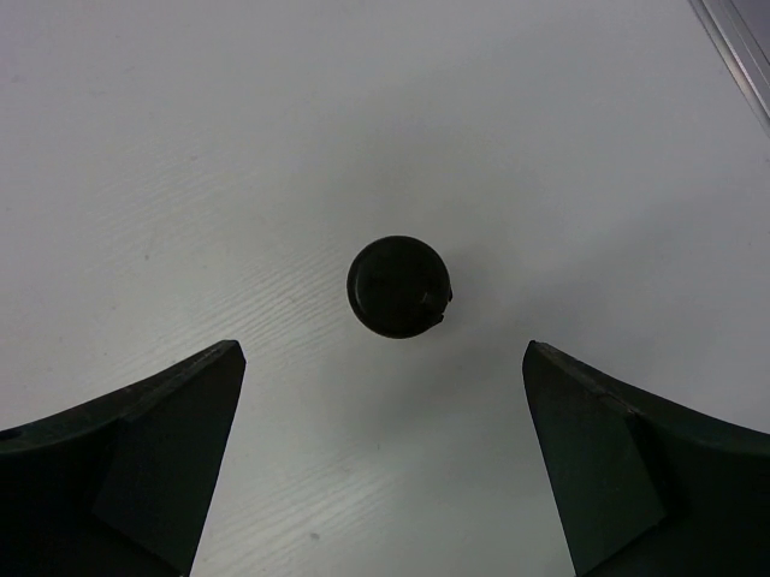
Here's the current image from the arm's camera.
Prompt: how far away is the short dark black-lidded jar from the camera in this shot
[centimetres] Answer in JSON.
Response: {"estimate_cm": 18.4}

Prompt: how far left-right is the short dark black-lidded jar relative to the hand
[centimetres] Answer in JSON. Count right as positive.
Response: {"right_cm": 0.7}

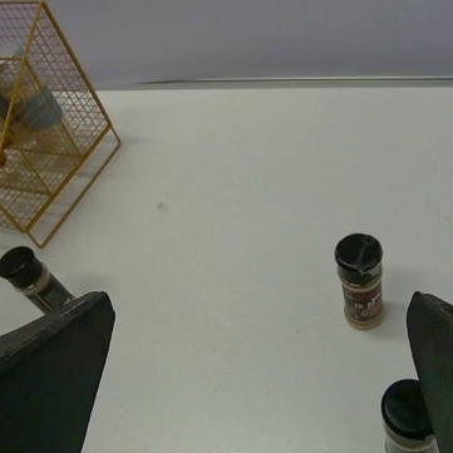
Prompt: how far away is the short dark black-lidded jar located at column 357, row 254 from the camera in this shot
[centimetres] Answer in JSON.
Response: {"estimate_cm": 41.8}

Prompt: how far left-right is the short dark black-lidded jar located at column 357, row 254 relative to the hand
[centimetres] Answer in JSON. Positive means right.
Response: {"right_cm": 8.3}

